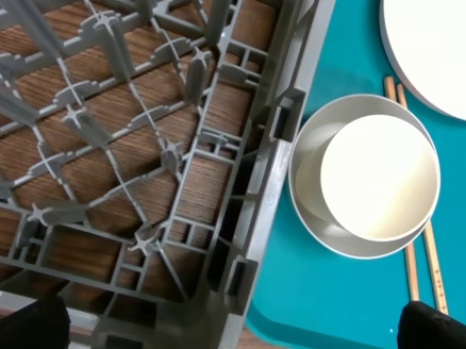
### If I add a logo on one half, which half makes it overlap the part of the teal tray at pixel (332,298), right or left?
right

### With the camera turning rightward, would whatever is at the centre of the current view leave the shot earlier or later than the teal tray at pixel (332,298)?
earlier

